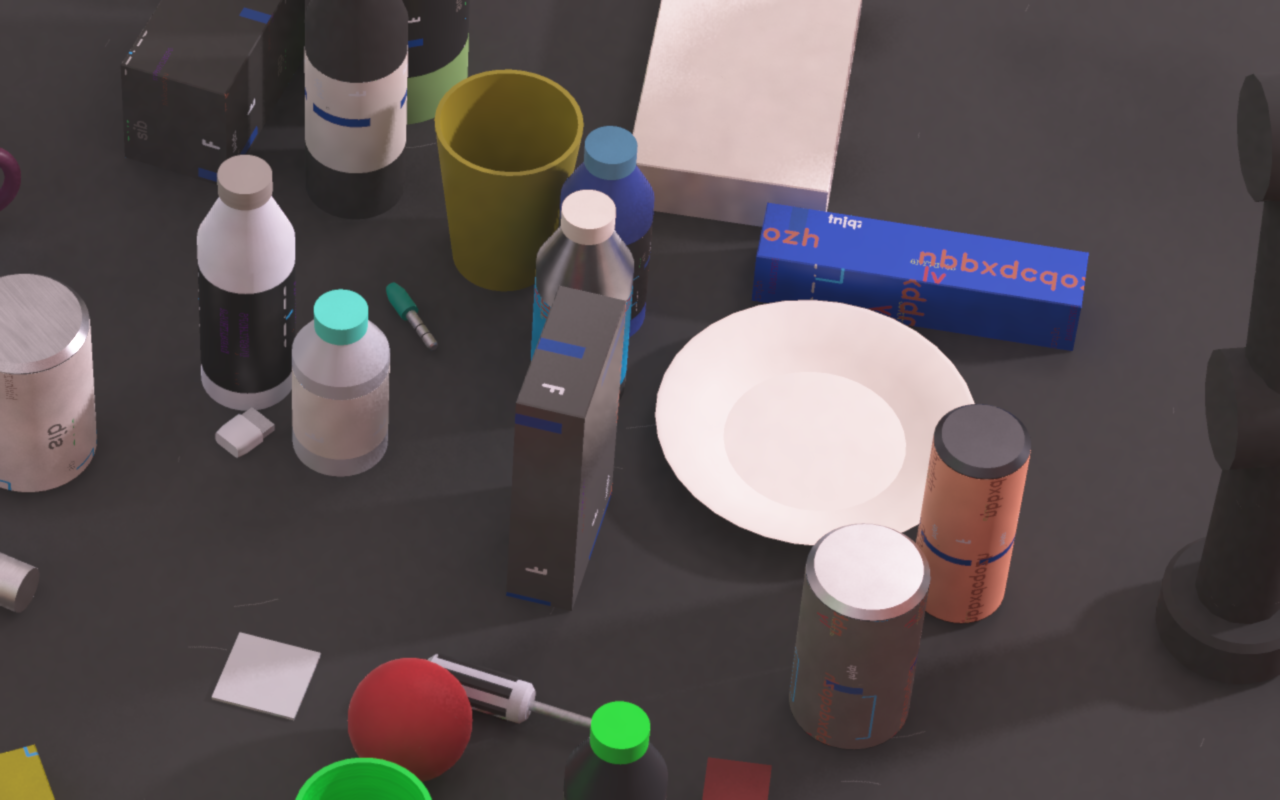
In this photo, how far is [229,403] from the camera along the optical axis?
255.9cm

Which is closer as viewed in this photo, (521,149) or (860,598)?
(860,598)

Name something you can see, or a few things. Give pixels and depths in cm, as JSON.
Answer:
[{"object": "box", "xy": [564, 447], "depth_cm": 237.5}]

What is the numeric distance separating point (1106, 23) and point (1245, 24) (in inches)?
3.50

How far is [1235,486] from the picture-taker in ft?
7.810

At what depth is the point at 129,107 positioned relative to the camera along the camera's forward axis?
2.652 m

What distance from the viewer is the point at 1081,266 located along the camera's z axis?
8.585ft

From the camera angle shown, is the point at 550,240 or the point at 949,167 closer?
the point at 550,240

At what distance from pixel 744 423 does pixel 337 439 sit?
0.239m

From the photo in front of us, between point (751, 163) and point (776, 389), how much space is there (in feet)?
0.501

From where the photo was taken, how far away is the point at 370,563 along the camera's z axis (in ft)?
8.176

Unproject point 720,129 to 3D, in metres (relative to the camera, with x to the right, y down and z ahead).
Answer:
(0.048, -0.163, 2.676)

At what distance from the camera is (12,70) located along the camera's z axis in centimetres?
273.1

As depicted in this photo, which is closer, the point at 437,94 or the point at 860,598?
the point at 860,598

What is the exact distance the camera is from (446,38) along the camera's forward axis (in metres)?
2.680

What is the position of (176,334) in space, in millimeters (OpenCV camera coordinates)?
(-270, -38, 2596)

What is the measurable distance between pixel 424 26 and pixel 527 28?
133 mm

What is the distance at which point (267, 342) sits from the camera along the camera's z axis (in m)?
2.521
